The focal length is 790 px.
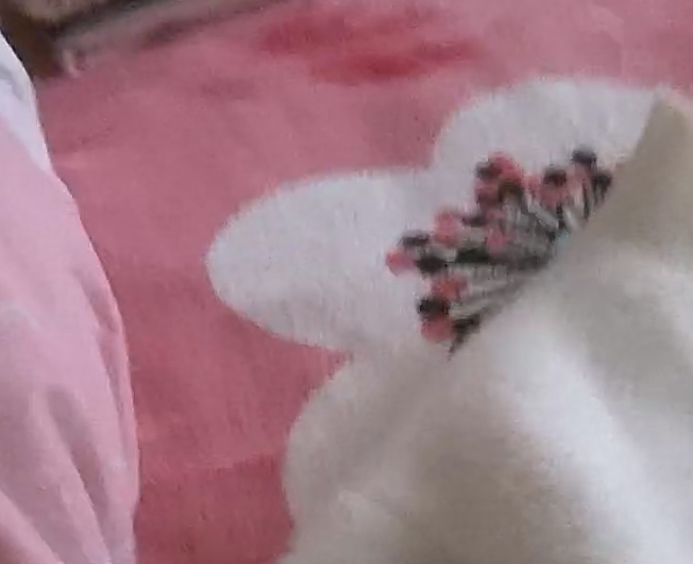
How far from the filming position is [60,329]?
204 mm

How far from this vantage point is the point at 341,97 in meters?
0.36

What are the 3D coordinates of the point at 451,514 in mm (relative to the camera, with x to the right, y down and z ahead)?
(24, 52, 174)

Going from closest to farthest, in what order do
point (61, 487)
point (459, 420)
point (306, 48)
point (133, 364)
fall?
point (61, 487)
point (459, 420)
point (133, 364)
point (306, 48)

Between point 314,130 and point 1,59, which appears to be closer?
point 1,59

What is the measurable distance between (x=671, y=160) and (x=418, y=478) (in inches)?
5.13

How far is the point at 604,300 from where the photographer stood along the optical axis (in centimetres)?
22.0

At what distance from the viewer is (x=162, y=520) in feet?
0.64

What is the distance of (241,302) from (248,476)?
70mm

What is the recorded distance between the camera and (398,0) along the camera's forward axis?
43.4cm

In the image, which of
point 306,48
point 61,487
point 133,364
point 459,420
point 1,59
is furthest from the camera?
point 306,48

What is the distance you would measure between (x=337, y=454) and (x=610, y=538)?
0.07 m

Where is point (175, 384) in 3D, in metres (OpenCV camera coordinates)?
(-0.051, 0.030, 0.235)

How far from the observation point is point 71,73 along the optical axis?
0.43 meters

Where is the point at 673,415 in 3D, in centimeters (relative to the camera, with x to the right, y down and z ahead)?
(8.5, 3.2, 19.1)

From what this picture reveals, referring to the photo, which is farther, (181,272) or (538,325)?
(181,272)

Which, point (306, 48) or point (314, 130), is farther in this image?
point (306, 48)

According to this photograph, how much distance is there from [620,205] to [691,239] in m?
0.03

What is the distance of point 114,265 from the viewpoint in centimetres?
28.2

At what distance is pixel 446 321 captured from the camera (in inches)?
9.39

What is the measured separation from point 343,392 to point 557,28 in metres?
0.25

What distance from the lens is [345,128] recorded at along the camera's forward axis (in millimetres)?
336

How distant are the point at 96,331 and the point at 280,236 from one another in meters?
0.08
